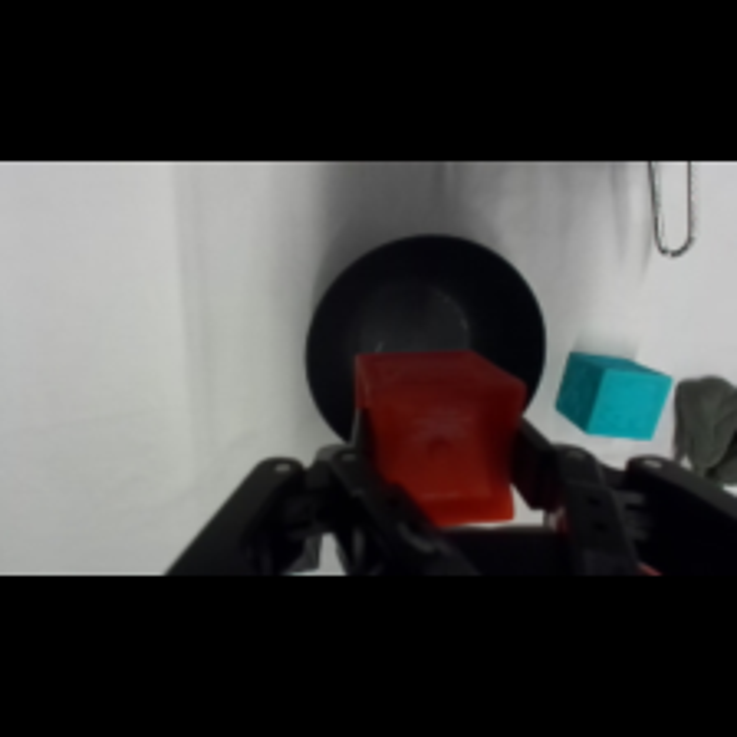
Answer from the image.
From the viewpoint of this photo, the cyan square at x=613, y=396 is 315 mm away.
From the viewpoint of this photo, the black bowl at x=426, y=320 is 339 mm away.
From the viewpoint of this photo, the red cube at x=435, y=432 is 135 mm away.
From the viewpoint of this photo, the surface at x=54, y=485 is 374 mm away.
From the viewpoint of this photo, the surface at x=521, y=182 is 316 mm away.
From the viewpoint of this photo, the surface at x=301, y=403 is 360 mm away.
